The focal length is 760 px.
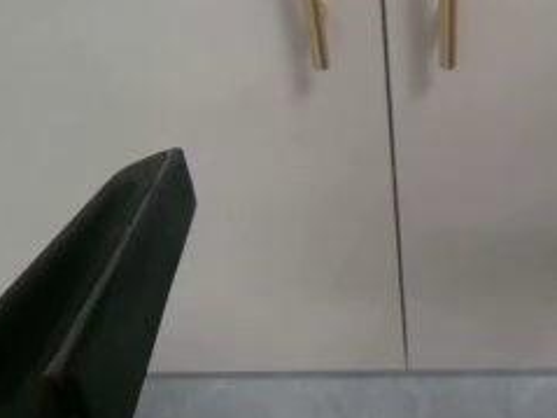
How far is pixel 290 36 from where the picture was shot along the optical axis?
0.476m

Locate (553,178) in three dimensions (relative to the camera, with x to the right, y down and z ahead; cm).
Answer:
(20.6, -2.3, 54.7)

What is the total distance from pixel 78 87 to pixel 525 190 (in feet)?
1.064

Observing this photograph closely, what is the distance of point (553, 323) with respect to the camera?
0.700m

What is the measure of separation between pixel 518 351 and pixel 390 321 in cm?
14.4

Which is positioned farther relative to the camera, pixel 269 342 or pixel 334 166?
pixel 269 342

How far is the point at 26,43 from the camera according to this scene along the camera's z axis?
0.509 m

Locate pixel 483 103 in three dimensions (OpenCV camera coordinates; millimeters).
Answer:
(138, -71, 499)

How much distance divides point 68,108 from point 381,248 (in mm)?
261

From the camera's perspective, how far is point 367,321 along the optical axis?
72.3cm

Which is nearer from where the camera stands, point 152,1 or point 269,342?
point 152,1

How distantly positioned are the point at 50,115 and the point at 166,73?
0.096 metres

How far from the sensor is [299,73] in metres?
0.499

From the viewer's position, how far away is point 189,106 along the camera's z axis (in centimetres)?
53.3

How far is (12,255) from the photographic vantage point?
69.2cm

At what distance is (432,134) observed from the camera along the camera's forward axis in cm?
52.5

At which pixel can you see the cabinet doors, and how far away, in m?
(376, 78), 0.494 m
